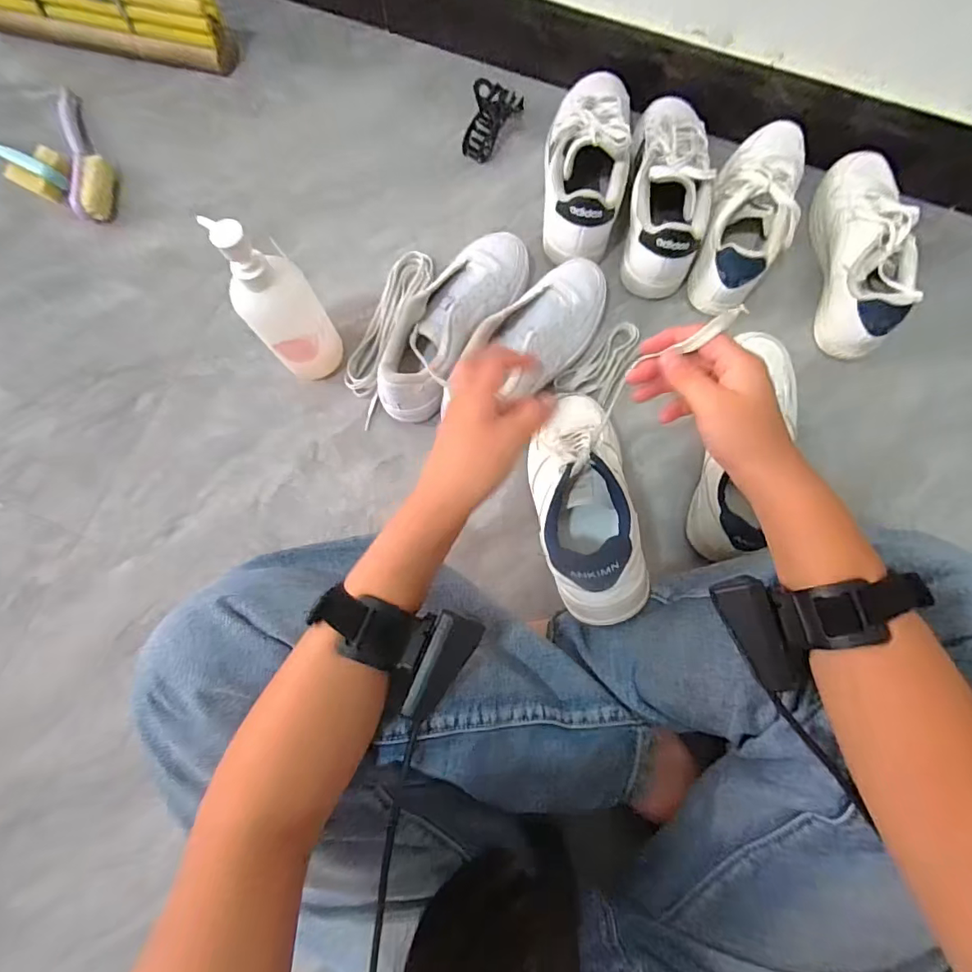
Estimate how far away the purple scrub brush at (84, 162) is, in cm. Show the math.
Edge pixels: (68, 88), (84, 219)
Real span across the line of sight ≈ 17.7 cm
Apparent span = √((84 - 68)² + (219 - 88)²) = 132 px
Focal length ≈ 510 px
Distance from the camera = focal length × real span / apparent span = 510 × 17.7 / 132 = 68.4 cm
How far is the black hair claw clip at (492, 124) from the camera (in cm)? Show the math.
Edge pixels: (504, 86), (468, 158)
Real span across the line of sight ≈ 10.3 cm
Apparent span = √((504 - 468)² + (158 - 86)²) = 80 px
Distance from the camera = focal length × real span / apparent span = 510 × 10.3 / 80 = 65.7 cm
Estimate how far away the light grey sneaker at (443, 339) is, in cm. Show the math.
Edge pixels: (511, 233), (385, 411)
Real span across the line of sight ≈ 24.7 cm
Apparent span = √((511 - 385)² + (411 - 233)²) = 218 px
Distance from the camera = focal length × real span / apparent span = 510 × 24.7 / 218 = 57.8 cm
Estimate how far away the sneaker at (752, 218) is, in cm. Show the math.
Edge pixels: (778, 120), (724, 311)
Real span across the line of sight ≈ 22.9 cm
Apparent span = √((778 - 724)² + (311 - 120)²) = 198 px
Distance from the camera = focal length × real span / apparent span = 510 × 22.9 / 198 = 59.0 cm
